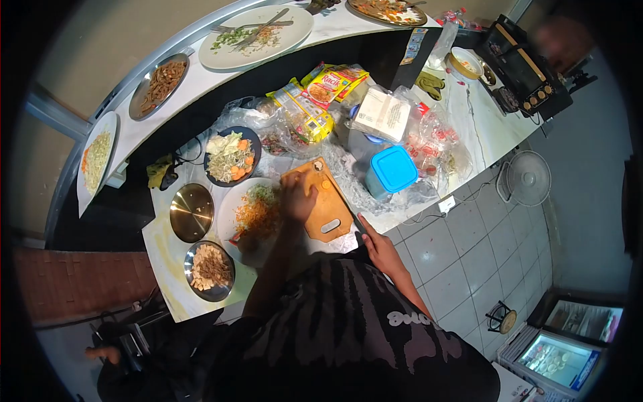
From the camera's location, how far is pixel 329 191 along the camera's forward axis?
0.58m

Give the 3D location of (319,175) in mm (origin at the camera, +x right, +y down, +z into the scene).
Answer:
(-14, -90, 585)

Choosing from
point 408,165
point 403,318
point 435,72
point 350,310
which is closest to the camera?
point 403,318

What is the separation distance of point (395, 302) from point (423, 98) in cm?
71.9

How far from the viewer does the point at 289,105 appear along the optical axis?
0.58m

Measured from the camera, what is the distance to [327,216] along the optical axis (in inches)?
22.85

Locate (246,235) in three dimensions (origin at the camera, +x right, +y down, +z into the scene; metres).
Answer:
(-0.226, 0.081, 0.560)

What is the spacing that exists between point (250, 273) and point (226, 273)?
0.265 ft

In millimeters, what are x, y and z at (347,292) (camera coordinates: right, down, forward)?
(39, 144, 328)

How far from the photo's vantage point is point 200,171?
61.5 cm

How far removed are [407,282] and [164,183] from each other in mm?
864

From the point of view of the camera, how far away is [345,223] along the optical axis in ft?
1.88

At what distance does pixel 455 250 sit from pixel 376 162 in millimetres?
1492

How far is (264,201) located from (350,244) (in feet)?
0.90

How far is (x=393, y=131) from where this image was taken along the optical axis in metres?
0.38

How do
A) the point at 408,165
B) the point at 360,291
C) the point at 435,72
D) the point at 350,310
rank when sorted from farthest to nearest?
1. the point at 435,72
2. the point at 408,165
3. the point at 360,291
4. the point at 350,310

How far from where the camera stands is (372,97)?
1.272 feet

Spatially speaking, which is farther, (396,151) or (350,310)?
(396,151)

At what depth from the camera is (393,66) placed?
0.49m

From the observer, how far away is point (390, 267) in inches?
17.67

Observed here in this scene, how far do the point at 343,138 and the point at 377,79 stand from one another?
27.1cm

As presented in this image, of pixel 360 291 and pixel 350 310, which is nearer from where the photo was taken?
pixel 350 310

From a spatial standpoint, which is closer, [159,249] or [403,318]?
[403,318]
